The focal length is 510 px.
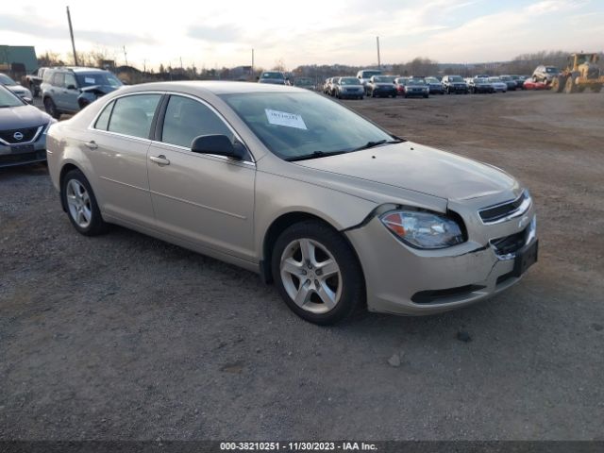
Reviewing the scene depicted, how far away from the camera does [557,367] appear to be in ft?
9.98

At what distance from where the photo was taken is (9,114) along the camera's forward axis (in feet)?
28.3

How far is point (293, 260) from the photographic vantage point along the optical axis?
358 cm

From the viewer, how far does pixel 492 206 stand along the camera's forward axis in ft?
10.7

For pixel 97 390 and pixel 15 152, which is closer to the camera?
pixel 97 390

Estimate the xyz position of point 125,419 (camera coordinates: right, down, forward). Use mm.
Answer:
(-916, 1004, 2646)

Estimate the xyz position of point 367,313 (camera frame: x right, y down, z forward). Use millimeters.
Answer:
(482, 642, 3740)

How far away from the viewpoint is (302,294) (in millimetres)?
3574

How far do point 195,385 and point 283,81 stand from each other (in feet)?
98.5

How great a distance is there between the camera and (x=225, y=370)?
308 centimetres

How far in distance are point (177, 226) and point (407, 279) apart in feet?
6.92

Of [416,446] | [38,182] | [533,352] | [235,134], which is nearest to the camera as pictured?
[416,446]

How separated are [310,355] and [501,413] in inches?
45.3

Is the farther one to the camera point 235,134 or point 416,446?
point 235,134

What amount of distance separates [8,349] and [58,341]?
11.5 inches

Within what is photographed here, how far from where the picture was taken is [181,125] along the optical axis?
14.1ft

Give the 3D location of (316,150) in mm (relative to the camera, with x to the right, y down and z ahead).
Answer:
(112, -581, 3891)

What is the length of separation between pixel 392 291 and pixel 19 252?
12.7 ft

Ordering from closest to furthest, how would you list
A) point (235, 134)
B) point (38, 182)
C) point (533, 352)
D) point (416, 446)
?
point (416, 446), point (533, 352), point (235, 134), point (38, 182)

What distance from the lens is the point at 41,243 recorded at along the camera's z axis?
209 inches

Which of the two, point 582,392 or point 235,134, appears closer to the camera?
point 582,392

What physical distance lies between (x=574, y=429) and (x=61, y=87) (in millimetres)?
17464

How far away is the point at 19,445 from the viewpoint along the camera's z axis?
2.47 meters
